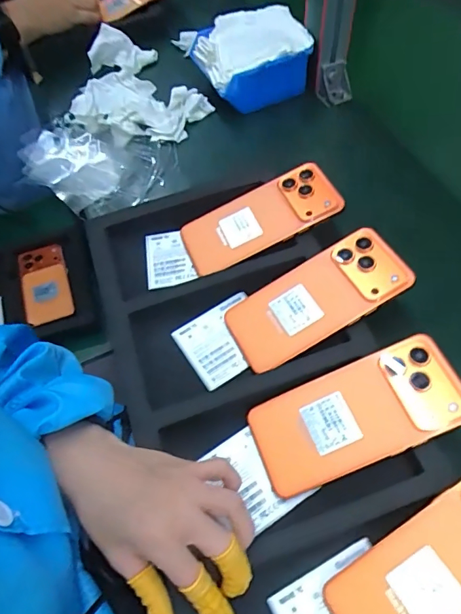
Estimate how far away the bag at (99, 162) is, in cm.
56.5
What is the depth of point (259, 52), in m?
0.575
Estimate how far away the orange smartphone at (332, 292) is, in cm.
41.4
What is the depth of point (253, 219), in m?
0.466
